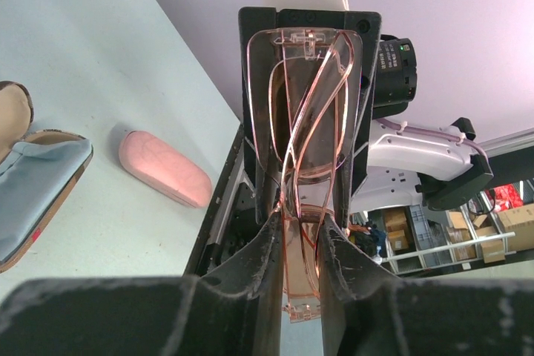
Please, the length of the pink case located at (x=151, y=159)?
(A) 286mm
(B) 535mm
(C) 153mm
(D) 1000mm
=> (C)
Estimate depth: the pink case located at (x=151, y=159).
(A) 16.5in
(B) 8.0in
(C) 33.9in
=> (A)
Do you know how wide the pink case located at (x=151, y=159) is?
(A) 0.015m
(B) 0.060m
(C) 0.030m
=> (B)
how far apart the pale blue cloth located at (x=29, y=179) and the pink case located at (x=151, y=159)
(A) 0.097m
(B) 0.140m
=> (B)
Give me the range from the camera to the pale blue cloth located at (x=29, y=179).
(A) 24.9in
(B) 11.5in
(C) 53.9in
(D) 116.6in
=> (B)
